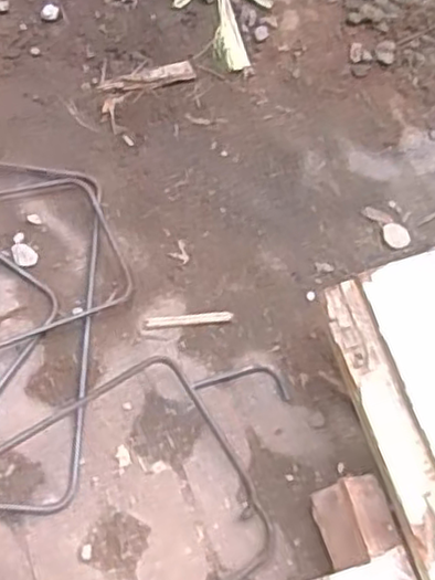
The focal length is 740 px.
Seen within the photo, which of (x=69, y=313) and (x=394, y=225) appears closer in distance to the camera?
(x=69, y=313)

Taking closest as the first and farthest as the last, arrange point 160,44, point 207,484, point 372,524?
point 372,524 < point 207,484 < point 160,44

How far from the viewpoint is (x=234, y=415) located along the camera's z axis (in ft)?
2.367

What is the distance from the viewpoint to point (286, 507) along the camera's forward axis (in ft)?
2.268

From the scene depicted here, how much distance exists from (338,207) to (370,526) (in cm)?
35.3

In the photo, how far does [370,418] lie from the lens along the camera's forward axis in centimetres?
61.8

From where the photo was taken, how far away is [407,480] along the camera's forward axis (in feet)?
1.960

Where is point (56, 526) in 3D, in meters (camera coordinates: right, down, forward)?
(-0.138, 0.199, 0.646)

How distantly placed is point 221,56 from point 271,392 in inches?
16.65

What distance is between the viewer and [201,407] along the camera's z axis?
0.712 meters

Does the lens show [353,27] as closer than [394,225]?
No

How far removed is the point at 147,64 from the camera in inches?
34.67

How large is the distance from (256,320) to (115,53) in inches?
14.99

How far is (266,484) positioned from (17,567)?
227 mm

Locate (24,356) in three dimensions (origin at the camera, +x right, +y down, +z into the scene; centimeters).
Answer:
(-18.4, 6.2, 69.9)

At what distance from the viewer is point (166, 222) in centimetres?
79.1

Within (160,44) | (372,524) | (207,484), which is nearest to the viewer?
(372,524)

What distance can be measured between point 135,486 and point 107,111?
0.421 meters

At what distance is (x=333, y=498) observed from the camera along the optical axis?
62.5 cm

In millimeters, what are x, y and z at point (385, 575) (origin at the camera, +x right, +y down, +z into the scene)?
(123, 210, 598)

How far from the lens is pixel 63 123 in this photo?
83.1cm

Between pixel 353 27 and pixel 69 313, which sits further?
pixel 353 27

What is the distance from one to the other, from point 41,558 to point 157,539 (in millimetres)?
99
